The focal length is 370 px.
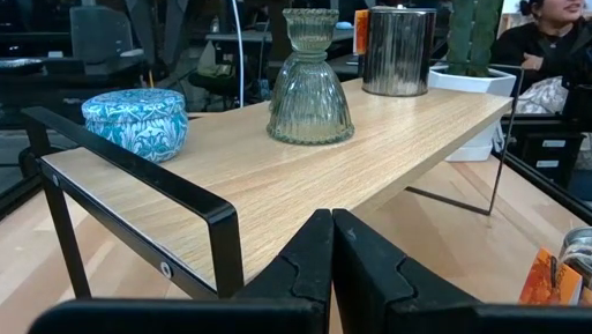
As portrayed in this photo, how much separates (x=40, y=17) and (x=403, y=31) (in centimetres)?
370.7

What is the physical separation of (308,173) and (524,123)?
75.6 cm

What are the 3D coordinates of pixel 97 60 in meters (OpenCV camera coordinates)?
(-1.265, -0.677, 2.345)

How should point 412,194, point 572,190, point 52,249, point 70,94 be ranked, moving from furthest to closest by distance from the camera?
point 70,94 → point 572,190 → point 412,194 → point 52,249

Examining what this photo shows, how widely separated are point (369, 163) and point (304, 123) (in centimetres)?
5.9

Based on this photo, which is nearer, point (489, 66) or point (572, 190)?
point (489, 66)

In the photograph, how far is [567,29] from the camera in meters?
1.623

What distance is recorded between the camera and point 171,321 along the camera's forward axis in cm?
3.6

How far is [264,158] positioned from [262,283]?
0.178 m

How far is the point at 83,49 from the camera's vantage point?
2.635 m

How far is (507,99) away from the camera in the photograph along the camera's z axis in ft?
1.324

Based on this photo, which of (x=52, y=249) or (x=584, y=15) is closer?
(x=52, y=249)

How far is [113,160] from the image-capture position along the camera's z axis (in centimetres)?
15.7

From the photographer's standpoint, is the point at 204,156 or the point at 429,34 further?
the point at 429,34

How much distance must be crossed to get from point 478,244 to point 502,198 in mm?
139

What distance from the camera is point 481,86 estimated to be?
0.567 m

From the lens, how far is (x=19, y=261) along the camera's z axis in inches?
14.45

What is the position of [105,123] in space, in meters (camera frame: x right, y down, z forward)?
(-0.111, -0.026, 0.216)

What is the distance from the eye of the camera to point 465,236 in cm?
42.0

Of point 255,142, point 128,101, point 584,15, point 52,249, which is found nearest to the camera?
point 128,101

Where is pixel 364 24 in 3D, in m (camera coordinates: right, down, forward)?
(0.080, -0.167, 0.435)

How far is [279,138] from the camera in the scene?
0.896 ft

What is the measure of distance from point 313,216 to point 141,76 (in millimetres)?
2644
